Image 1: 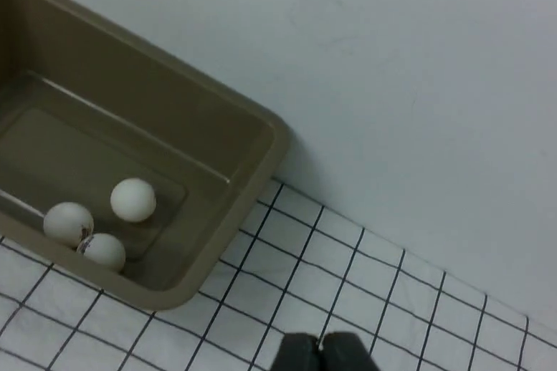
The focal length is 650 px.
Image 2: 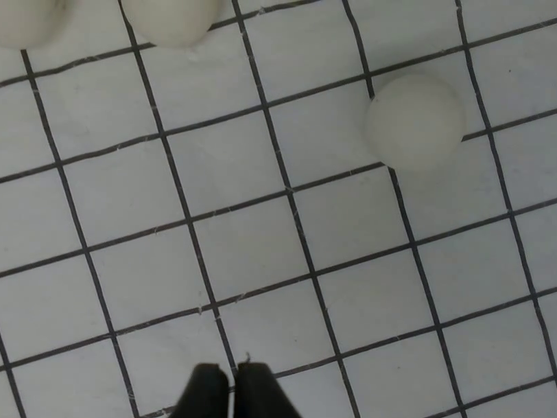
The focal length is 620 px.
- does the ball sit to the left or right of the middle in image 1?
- left
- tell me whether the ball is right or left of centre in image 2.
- right
